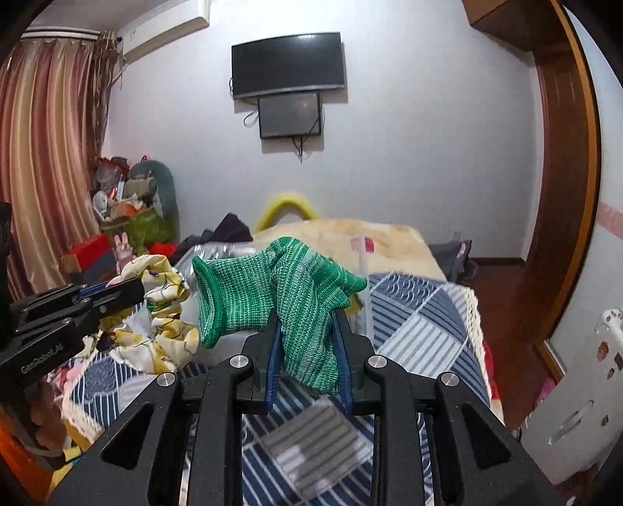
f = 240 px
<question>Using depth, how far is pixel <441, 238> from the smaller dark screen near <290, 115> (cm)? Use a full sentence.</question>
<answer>The direct distance between pixel <441, 238> and the smaller dark screen near <290, 115> works out to 140.0 cm.</answer>
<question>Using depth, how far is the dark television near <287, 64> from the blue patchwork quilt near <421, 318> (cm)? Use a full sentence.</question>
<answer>The direct distance between the dark television near <287, 64> and the blue patchwork quilt near <421, 318> works out to 160.7 cm.</answer>
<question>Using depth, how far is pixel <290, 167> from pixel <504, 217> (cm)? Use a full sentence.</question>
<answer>The direct distance between pixel <290, 167> and pixel <504, 217> works out to 178.5 cm.</answer>
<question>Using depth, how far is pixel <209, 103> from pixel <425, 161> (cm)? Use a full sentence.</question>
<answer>The direct distance between pixel <209, 103> and pixel <425, 161> works out to 157.1 cm.</answer>
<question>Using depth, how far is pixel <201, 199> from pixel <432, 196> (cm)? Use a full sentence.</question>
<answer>The direct distance between pixel <201, 199> and pixel <432, 196> works out to 172.5 cm.</answer>
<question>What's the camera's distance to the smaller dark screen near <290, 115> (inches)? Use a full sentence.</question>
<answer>The smaller dark screen near <290, 115> is at a depth of 51.9 in.</answer>
